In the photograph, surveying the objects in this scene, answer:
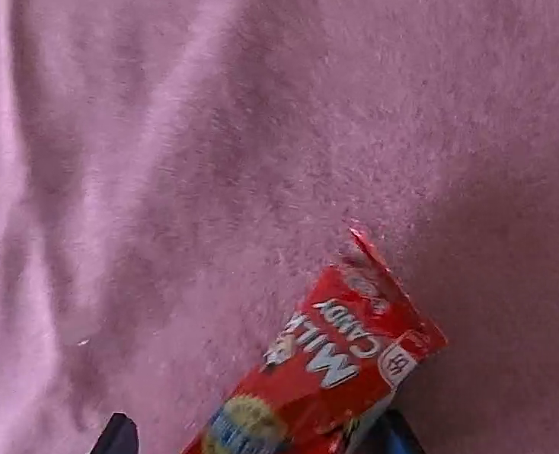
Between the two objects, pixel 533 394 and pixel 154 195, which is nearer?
pixel 533 394

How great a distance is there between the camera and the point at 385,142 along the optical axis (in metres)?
0.13

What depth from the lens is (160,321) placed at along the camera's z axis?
0.440 feet

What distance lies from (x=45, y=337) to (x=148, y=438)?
52 mm

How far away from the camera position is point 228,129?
0.14 meters

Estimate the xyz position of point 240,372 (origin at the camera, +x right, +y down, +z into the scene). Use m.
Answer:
(-0.011, 0.040, 0.126)

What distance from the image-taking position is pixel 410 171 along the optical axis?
12.2cm

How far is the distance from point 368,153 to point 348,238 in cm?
2.4

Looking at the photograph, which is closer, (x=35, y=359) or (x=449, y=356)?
(x=449, y=356)

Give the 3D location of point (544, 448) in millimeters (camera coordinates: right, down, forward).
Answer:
(73, 56, 101)

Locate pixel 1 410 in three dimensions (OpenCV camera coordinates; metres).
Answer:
(-0.109, 0.068, 0.148)

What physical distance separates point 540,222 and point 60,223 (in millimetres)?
150

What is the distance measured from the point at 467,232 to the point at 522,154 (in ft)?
0.09

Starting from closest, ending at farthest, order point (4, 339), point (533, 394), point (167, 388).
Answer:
point (533, 394), point (167, 388), point (4, 339)

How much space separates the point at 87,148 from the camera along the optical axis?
0.15 m

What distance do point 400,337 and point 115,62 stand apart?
132 mm

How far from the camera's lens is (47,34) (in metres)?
0.17

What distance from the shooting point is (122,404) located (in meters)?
0.13

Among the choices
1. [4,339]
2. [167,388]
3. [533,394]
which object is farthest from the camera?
[4,339]

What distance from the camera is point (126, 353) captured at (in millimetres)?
135

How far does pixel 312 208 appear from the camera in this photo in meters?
0.13

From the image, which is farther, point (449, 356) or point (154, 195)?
point (154, 195)
